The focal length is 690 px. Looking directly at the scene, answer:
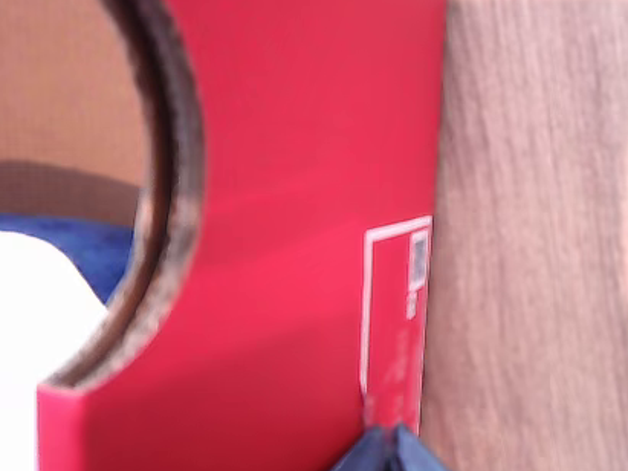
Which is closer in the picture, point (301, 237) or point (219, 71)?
point (219, 71)

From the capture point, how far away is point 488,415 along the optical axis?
159 millimetres

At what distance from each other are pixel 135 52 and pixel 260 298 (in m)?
0.032

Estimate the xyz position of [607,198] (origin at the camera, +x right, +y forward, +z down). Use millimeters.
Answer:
(63, 145, -8)

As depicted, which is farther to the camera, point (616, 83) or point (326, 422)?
point (616, 83)

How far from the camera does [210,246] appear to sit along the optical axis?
76mm

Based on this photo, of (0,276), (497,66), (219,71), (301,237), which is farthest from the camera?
(497,66)

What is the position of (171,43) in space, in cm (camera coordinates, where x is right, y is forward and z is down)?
(-1.3, 6.9, -1.8)

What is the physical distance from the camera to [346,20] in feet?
0.337

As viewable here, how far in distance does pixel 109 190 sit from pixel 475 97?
10.7 cm

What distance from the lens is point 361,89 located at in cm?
11.0

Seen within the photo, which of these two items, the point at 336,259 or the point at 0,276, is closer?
the point at 336,259

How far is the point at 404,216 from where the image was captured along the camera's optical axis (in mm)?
136

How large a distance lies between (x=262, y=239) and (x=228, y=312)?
0.035 ft

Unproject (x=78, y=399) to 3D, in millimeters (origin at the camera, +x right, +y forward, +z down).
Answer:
(-20, 61, 14)

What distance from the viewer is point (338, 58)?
0.333 ft

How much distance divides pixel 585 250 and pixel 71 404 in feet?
0.388

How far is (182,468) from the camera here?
74 mm

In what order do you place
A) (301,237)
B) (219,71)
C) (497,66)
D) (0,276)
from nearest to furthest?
(219,71) < (301,237) < (0,276) < (497,66)

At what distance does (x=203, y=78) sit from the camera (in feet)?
0.238

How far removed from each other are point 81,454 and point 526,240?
11.5 cm

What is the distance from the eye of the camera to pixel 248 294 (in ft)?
0.274
